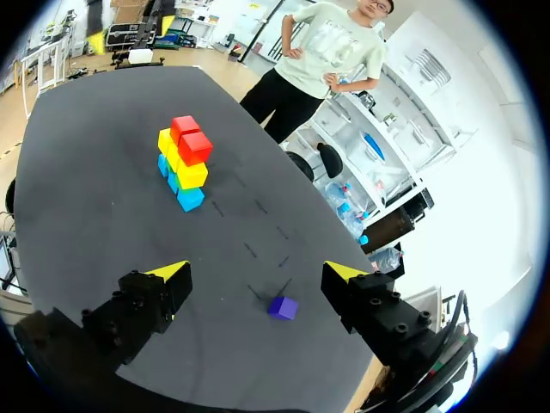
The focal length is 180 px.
What's the depth of the purple cube at (x=282, y=306) in this frame?
A) 0.624 m
B) 0.145 m
C) 0.236 m
D) 0.384 m
Answer: C) 0.236 m
Which is farther from the spot the photo was taken from, the point at (x=196, y=115) or the point at (x=232, y=260)?
A) the point at (x=232, y=260)
B) the point at (x=196, y=115)
Answer: B) the point at (x=196, y=115)
What's the camera's distance to the point at (x=225, y=281)?
A) 0.167 m
B) 0.247 m
Answer: B) 0.247 m
The point at (x=271, y=227) and the point at (x=171, y=57): which one is nearer to the camera?
A) the point at (x=271, y=227)
B) the point at (x=171, y=57)
Answer: A) the point at (x=271, y=227)
Depth estimate for the point at (x=125, y=149), please.
A) 0.130 m
B) 0.259 m
Answer: B) 0.259 m
what is distance of the point at (x=227, y=280) to the camera
A) 0.156 m
B) 0.097 m
C) 0.249 m
Answer: C) 0.249 m
